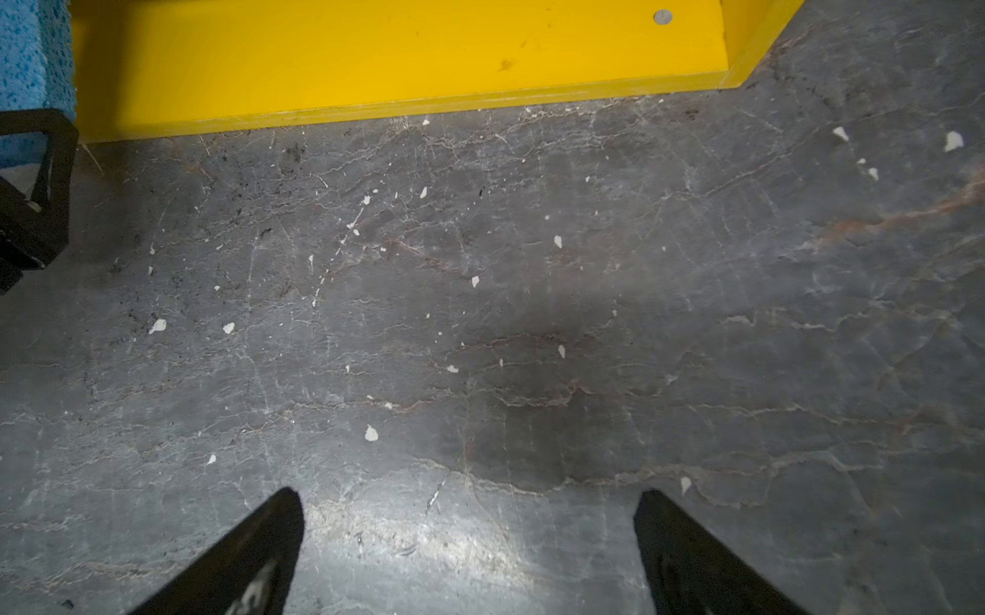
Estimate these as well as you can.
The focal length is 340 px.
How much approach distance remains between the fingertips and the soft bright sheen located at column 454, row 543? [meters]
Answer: Estimated 0.043 m.
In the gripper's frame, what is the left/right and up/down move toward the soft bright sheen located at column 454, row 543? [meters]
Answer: It's 0.011 m to the left and 0.088 m down.
